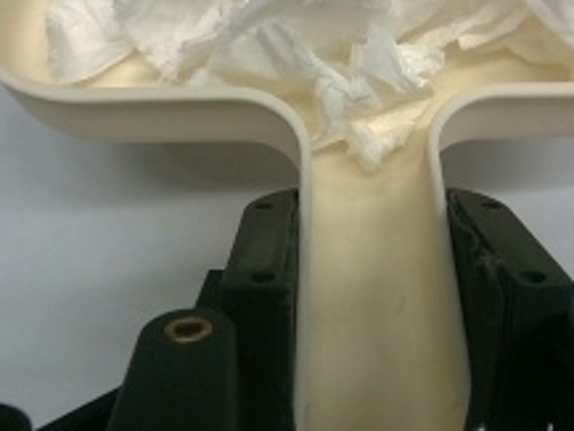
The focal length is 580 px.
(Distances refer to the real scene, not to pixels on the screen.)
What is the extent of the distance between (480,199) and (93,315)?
4.40 inches

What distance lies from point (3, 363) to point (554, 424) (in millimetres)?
137

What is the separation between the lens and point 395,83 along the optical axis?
11.2 cm

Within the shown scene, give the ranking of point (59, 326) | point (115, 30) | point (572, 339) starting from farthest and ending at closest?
point (59, 326), point (115, 30), point (572, 339)

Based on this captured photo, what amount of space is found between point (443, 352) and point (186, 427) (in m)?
0.04

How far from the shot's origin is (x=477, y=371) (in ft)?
0.25

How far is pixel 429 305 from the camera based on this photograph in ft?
0.29

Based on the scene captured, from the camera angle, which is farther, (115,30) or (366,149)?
(115,30)

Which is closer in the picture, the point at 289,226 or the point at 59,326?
the point at 289,226

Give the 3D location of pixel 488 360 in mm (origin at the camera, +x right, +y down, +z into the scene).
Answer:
(27, 19, 74)

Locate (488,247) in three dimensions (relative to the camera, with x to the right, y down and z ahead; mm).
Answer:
(29, 5, 80)

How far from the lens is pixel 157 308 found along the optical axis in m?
0.16

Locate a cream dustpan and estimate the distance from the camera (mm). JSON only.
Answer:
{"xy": [379, 339], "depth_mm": 91}

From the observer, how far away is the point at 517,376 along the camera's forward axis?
0.07 meters

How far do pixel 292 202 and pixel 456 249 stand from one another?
0.03 meters

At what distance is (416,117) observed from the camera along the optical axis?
113 millimetres

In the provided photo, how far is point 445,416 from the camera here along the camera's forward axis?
81mm

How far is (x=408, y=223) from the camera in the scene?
9.8 centimetres
